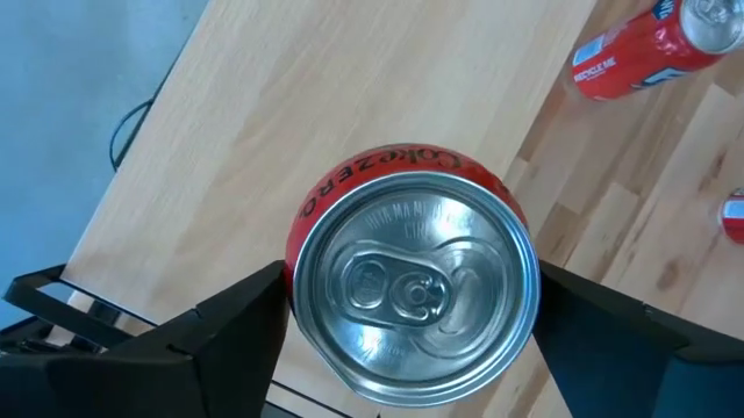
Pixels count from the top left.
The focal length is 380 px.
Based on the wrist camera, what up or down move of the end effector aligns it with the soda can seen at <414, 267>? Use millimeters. The soda can seen at <414, 267> is 17 millimeters up.
